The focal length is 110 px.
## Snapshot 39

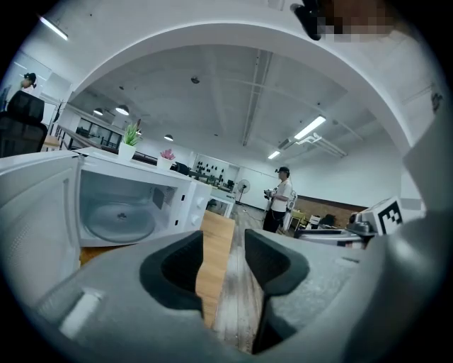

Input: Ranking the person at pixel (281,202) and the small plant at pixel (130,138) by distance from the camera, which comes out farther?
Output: the person
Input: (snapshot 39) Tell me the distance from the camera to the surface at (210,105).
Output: 3.04 meters
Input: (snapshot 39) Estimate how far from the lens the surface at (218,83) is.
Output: 2.18 meters
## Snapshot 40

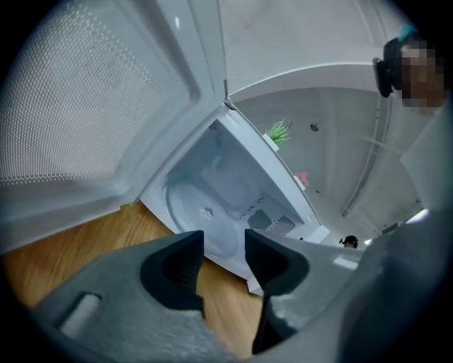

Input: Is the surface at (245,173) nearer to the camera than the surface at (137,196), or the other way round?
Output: the surface at (137,196)
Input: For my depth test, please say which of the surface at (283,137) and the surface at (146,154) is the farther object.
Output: the surface at (283,137)
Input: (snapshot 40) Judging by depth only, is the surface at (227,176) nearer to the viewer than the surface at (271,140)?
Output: no
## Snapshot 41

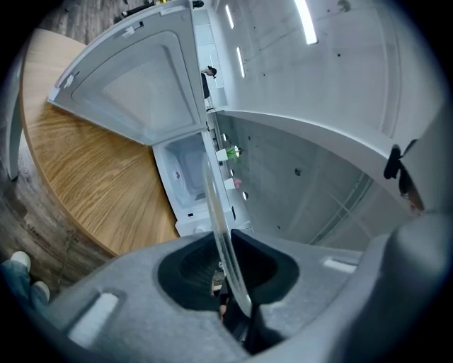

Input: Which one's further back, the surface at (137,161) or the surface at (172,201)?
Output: the surface at (172,201)
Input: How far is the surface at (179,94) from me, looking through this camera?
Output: 0.18 meters
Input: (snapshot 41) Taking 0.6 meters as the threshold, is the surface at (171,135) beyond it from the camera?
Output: no
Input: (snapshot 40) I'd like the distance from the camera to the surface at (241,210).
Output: 0.45 meters
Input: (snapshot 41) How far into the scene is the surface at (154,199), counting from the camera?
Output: 0.34 meters
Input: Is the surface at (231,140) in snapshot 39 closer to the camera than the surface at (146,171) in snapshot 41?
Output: no
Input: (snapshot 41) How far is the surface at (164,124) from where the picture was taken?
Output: 0.28 meters
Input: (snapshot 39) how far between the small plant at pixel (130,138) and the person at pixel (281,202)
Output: 2.11 meters
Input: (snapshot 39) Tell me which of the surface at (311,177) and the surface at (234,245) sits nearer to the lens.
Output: the surface at (234,245)
